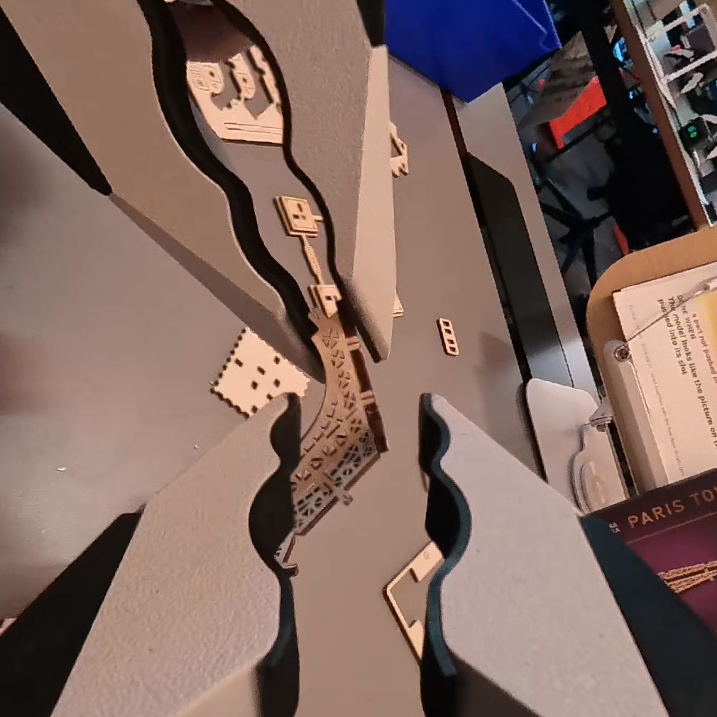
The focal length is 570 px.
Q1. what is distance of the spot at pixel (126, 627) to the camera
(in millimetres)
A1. 69 mm or so.

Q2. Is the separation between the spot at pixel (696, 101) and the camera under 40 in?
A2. No

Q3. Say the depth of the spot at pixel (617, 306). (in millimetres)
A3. About 422 mm.

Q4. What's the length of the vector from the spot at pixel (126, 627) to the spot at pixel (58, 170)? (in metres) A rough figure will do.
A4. It comes to 0.25 m.

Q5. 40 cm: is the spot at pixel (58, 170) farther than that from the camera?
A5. No

